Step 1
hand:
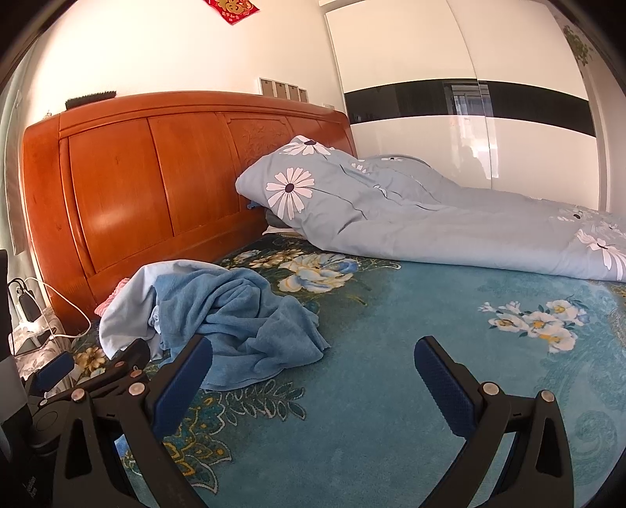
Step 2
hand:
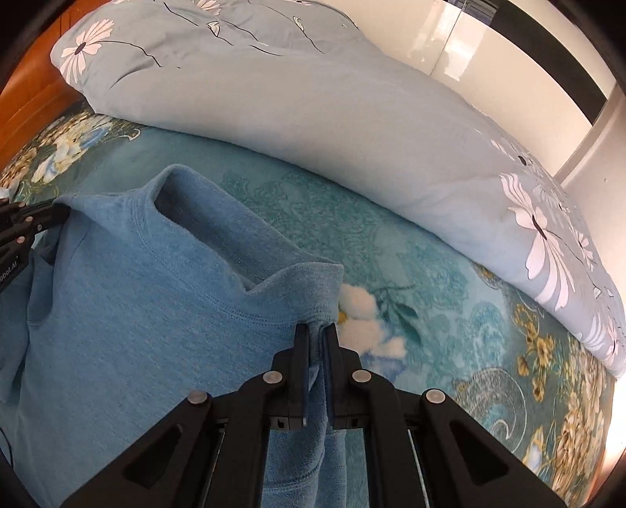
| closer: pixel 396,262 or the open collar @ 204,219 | the open collar @ 204,219 |
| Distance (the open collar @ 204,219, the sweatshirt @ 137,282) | 2.7 inches |
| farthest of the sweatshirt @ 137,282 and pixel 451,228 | pixel 451,228 |
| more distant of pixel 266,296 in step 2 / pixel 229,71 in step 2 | pixel 229,71 in step 2 |
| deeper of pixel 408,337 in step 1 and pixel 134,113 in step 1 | pixel 134,113 in step 1 |
